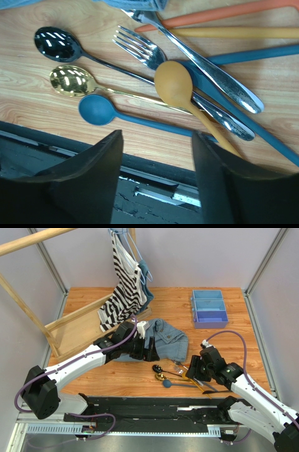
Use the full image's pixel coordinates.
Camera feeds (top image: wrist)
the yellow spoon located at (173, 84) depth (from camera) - 18 cm
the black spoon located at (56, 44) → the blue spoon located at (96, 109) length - 8 cm
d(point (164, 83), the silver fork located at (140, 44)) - 5 cm
